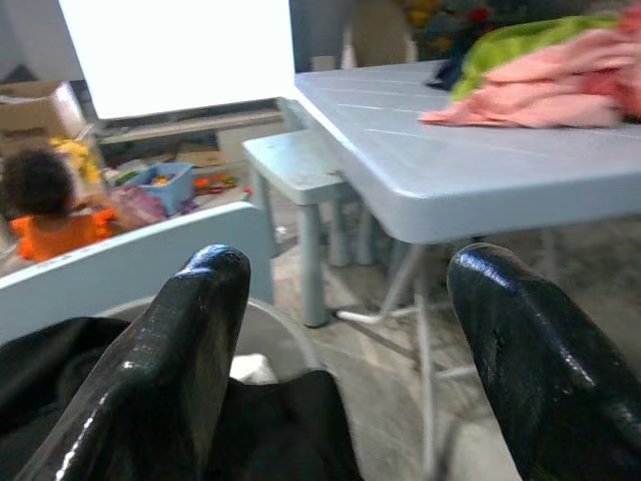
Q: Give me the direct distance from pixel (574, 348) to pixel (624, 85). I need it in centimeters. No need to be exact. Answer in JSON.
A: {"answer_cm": 51}
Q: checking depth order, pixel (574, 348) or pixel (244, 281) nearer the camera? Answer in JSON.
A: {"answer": "pixel (574, 348)"}
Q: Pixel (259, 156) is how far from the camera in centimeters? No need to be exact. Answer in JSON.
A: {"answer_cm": 125}
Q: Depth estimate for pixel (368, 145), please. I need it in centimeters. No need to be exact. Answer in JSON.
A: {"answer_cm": 43}
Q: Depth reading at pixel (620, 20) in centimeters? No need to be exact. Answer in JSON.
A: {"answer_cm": 51}
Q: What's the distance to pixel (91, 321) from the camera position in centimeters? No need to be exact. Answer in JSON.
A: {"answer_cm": 42}
